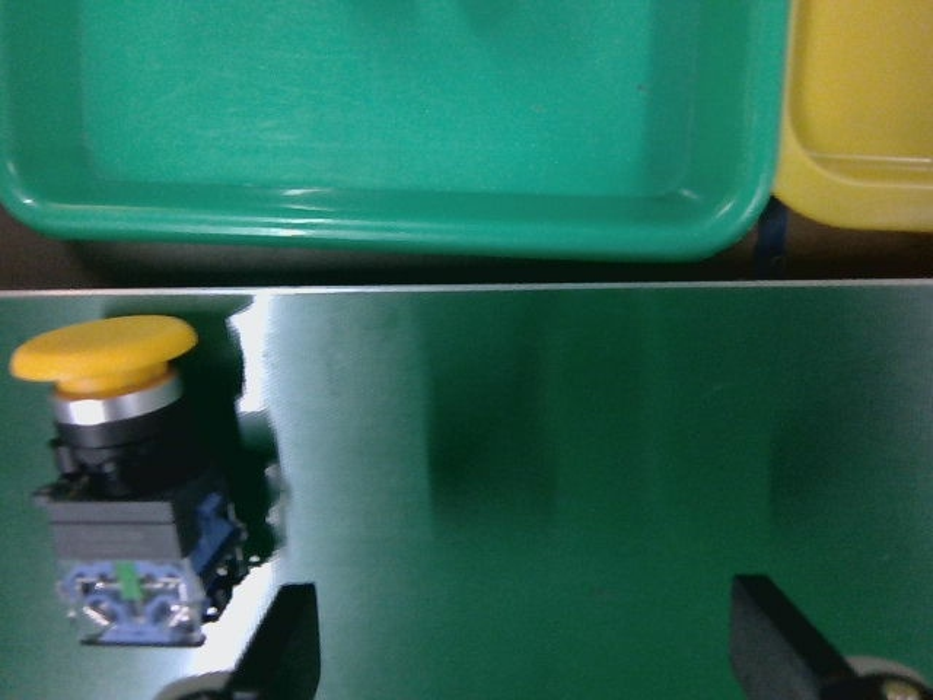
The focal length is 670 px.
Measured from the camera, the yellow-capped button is fifteen centimetres away.
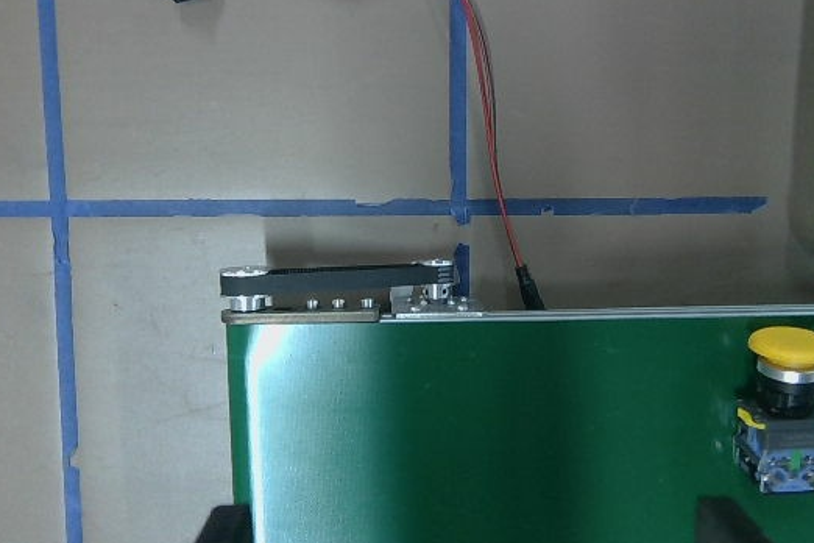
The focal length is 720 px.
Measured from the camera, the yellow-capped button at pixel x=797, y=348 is thirty-five centimetres away.
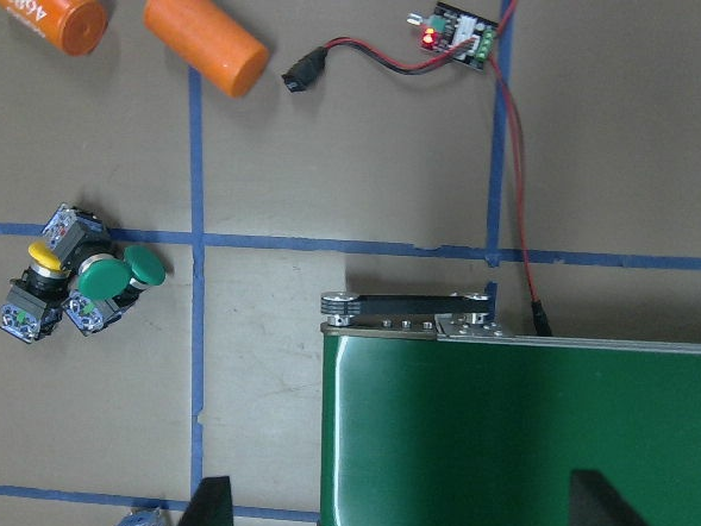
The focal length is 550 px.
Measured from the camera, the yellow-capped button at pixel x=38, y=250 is forty-three centimetres away.
